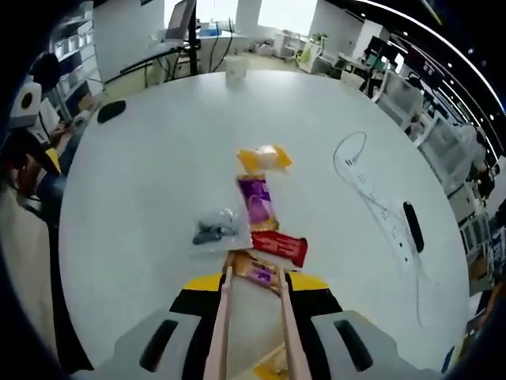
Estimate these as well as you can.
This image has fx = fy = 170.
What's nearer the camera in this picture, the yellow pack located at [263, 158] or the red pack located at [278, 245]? the red pack
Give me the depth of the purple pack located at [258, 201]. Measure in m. 0.205 m
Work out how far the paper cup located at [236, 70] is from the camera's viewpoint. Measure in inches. 14.5 in
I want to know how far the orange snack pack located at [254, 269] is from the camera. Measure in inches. 6.6 in
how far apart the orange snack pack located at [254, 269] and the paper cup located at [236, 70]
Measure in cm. 47.5 cm
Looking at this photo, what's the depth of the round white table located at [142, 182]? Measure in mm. 218 mm
